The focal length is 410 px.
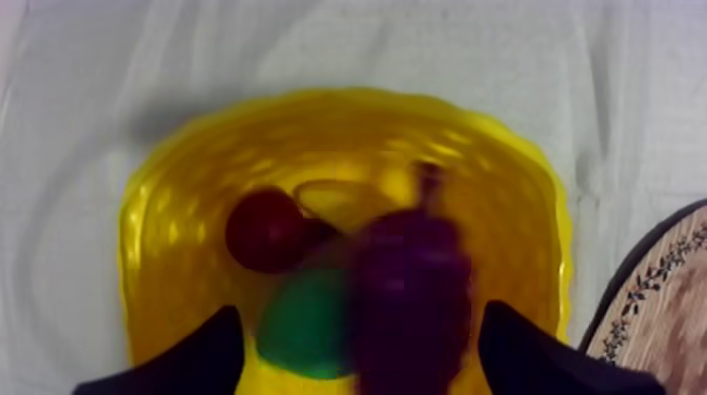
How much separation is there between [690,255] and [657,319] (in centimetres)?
5.7

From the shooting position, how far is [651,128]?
0.25m

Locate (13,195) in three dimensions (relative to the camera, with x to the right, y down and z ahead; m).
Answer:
(-0.335, -0.005, 0.296)

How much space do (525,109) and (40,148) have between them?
1.352 feet

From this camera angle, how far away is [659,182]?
24.6 centimetres

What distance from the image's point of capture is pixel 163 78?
285 millimetres

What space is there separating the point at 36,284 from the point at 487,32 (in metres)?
0.44

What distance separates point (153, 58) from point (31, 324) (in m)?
0.28

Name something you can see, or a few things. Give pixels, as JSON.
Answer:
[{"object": "yellow basket", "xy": [506, 158]}]

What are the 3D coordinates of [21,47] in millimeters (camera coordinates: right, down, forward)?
(-350, -162, 300)

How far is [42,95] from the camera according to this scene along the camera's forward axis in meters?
0.29

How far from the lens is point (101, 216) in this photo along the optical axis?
0.941ft

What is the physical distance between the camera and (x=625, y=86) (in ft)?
0.82

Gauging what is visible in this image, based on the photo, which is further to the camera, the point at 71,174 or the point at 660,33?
the point at 71,174

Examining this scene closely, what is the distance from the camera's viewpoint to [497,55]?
0.856 ft

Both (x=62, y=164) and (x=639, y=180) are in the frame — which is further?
(x=62, y=164)

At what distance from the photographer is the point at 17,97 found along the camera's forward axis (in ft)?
0.98
